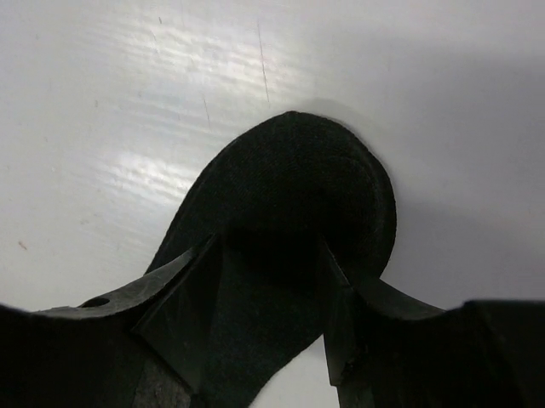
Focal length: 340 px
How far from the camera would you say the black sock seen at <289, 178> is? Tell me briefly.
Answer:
The depth is 139 millimeters.
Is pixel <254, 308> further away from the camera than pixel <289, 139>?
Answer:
Yes
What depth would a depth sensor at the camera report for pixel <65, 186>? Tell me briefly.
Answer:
It's about 173 millimeters away.
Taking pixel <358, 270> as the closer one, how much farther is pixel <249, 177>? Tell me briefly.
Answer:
The gap is 41 millimeters.
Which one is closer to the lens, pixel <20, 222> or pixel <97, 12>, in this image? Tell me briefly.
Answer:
Pixel <97, 12>, it seems.
